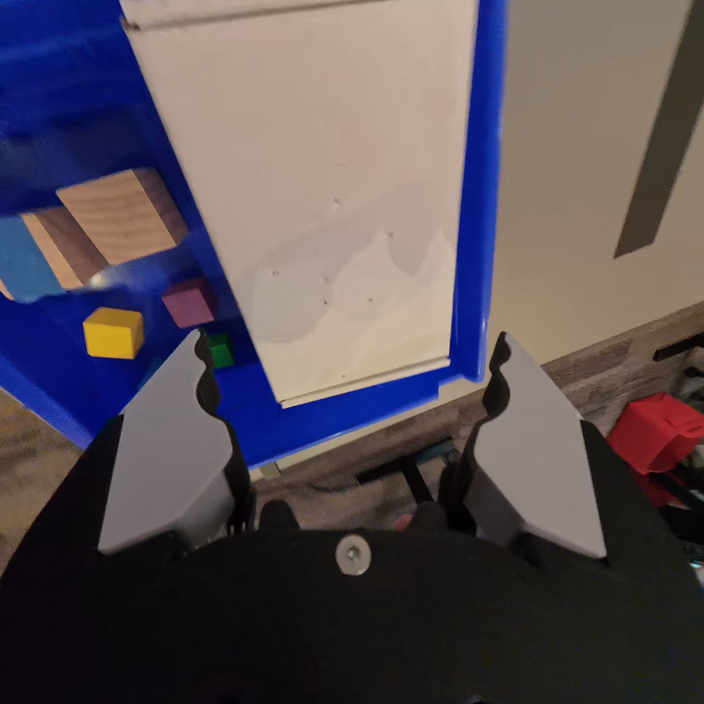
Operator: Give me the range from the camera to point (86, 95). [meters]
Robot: 0.136 m
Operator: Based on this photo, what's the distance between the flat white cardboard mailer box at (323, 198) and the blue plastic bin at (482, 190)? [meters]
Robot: 0.080 m
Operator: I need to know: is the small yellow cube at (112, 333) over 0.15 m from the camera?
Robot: yes
